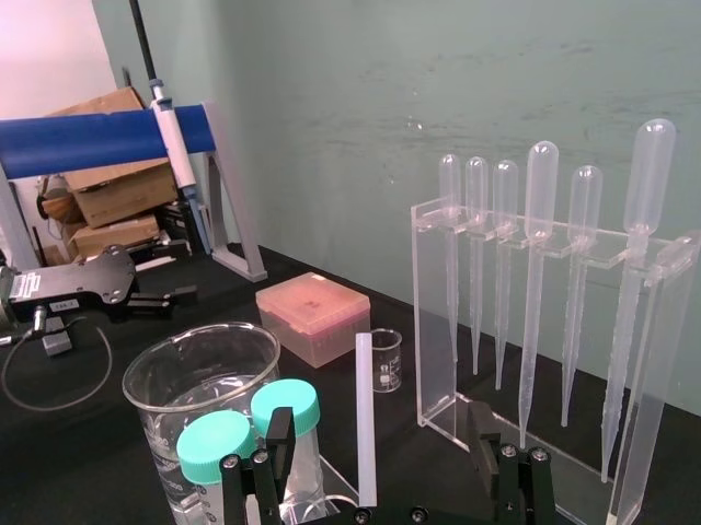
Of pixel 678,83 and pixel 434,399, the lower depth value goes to pixel 434,399.
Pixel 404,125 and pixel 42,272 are 25.2 in apart.
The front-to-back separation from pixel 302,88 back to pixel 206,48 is 12.5 in.
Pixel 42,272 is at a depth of 15.2 in.
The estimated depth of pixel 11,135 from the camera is 19.5 in.
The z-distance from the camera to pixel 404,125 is 32.4 in.
